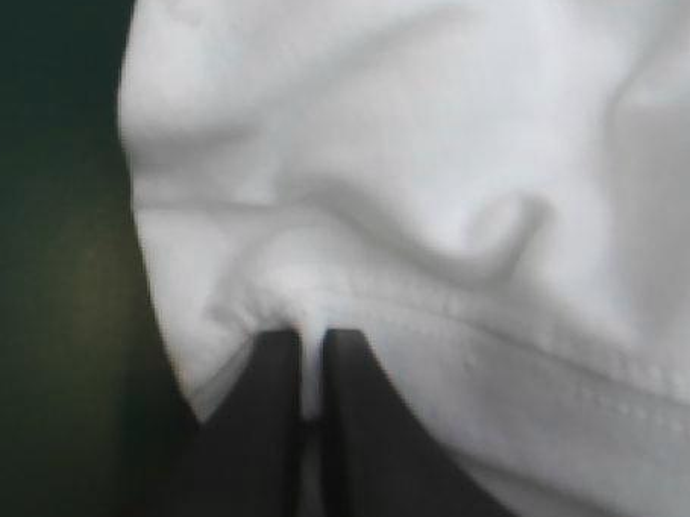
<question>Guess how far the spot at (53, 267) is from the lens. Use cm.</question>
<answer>About 11.5 centimetres.</answer>
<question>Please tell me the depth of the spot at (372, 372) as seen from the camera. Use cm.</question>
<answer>Depth: 10.2 centimetres.</answer>
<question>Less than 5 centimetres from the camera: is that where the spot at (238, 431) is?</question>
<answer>Nope</answer>
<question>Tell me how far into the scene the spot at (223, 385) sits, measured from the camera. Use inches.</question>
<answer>4.5 inches.</answer>
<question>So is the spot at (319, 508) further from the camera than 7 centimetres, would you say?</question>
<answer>Yep</answer>
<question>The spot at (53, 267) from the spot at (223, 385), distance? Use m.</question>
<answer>About 0.032 metres, straight-line.</answer>
